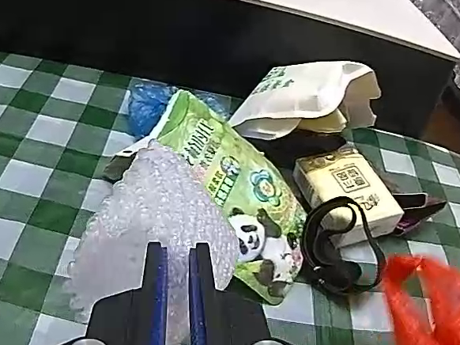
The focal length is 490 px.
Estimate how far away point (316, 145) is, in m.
0.363
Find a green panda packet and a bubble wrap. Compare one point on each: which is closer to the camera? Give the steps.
Green panda packet: pixel (243, 189), depth ≈ 29.7 cm
Bubble wrap: pixel (155, 213), depth ≈ 14.1 cm
Compare the depths: 14.1 < 29.7
Closer to the camera: bubble wrap
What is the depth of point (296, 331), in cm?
25.7
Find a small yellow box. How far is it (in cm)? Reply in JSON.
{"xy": [345, 181], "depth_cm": 33.4}
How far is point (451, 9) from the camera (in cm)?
130.9
